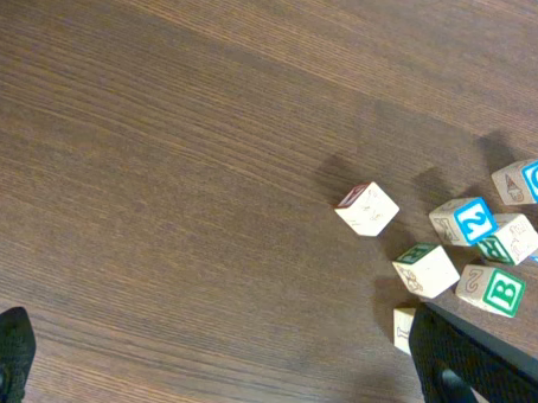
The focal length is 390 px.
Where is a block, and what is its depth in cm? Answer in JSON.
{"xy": [367, 209], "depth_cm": 29.3}
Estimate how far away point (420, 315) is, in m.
0.09
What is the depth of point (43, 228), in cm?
29.4
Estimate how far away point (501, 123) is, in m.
0.35
